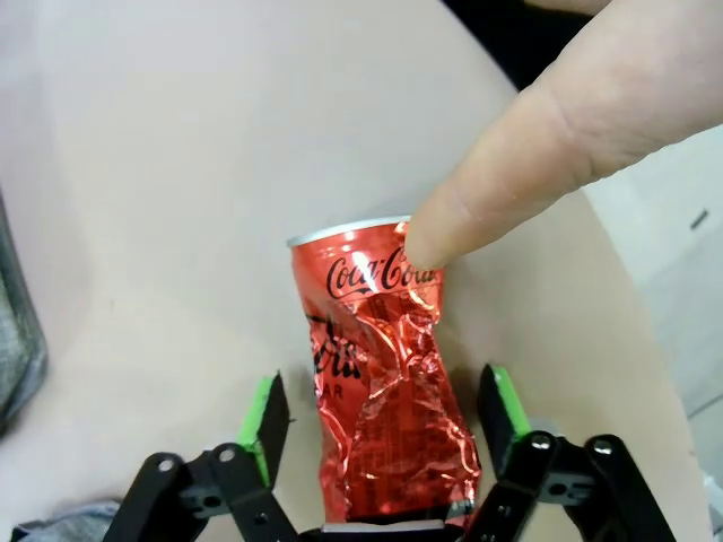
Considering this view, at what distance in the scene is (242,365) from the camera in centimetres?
16.6

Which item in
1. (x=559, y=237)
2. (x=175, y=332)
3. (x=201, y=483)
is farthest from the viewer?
(x=175, y=332)

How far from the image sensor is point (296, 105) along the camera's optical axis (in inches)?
6.35

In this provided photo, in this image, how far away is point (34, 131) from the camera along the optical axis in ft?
0.642

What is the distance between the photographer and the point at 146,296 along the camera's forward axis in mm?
175

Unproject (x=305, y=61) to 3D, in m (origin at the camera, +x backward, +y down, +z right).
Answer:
(-0.160, -0.094, -0.023)

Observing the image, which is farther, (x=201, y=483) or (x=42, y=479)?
(x=42, y=479)

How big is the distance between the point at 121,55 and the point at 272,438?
0.214m

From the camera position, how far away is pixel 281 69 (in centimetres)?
16.3

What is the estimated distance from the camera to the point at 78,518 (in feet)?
0.538

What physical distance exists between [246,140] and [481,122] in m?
0.097

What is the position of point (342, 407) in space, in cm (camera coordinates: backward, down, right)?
(-13.0, 4.1, -0.5)

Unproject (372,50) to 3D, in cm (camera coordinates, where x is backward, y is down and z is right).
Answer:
(-15.5, -9.6, 0.5)

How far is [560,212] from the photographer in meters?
0.142

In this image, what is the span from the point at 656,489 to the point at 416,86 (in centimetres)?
20.4

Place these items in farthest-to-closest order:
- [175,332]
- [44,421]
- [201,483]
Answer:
[44,421] → [175,332] → [201,483]

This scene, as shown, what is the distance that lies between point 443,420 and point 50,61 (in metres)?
0.315

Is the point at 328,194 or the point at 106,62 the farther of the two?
the point at 106,62

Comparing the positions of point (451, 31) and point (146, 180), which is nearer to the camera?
point (451, 31)

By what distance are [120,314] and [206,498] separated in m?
0.123

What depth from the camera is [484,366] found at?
0.143 m

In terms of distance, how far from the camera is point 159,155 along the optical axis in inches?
6.85

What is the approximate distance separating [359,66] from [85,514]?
0.275 meters
